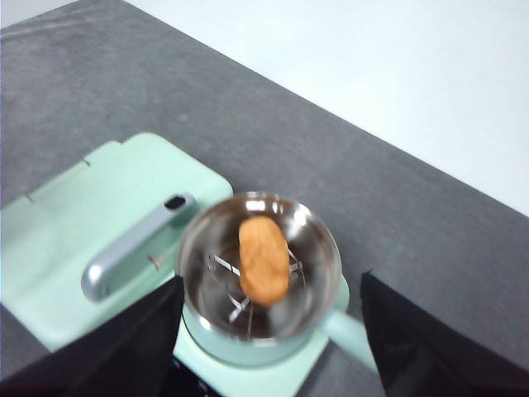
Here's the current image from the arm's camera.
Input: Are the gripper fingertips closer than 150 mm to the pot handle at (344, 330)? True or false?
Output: false
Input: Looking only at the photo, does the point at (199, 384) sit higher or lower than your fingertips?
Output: lower
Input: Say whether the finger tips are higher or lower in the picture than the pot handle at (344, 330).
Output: higher
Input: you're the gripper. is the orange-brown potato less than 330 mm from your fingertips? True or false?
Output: true
